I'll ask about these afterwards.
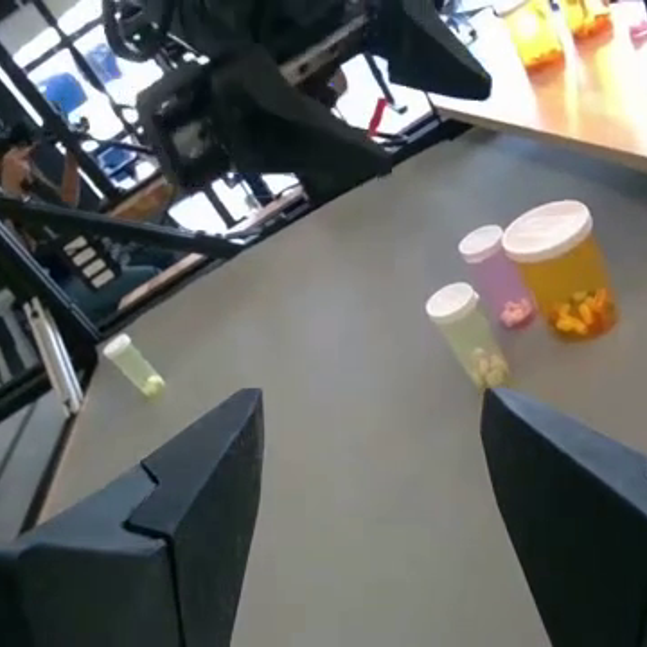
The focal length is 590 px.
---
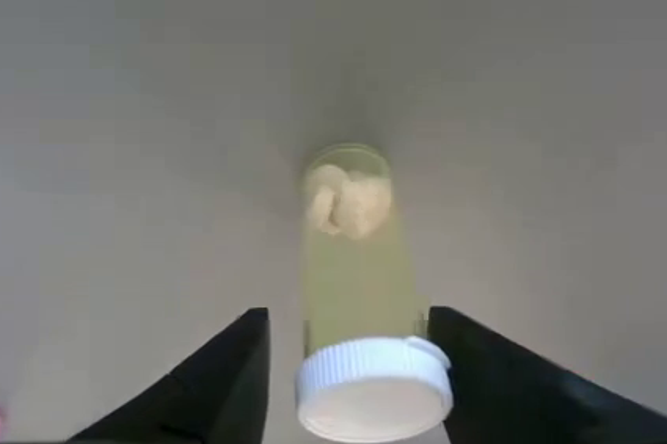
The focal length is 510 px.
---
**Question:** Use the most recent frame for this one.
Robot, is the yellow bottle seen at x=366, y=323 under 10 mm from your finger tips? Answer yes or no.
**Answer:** No.

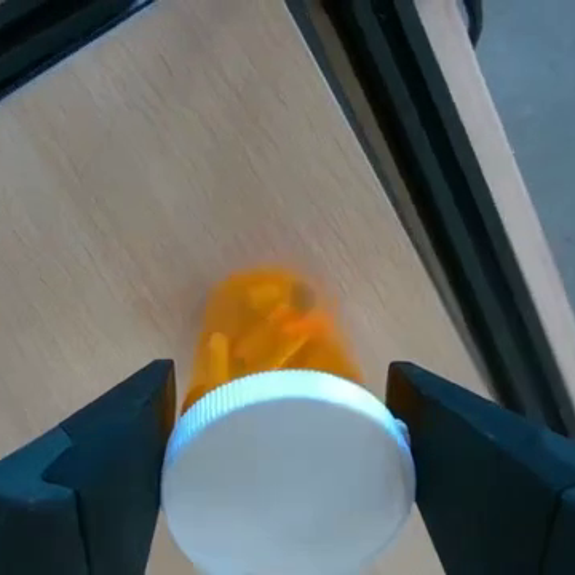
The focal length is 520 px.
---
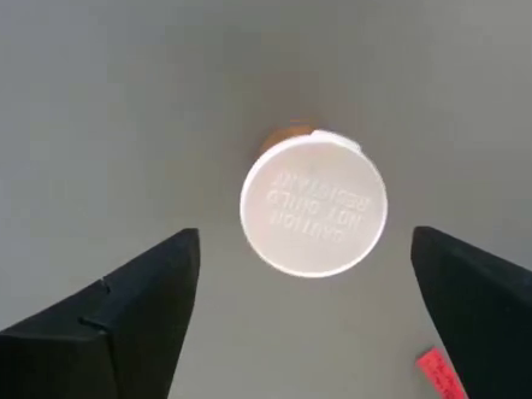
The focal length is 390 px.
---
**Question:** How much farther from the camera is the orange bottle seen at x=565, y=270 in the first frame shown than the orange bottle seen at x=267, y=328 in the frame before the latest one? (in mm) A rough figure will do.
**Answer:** 145 mm.

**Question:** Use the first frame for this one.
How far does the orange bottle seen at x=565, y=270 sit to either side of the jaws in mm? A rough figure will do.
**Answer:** Right: 104 mm.

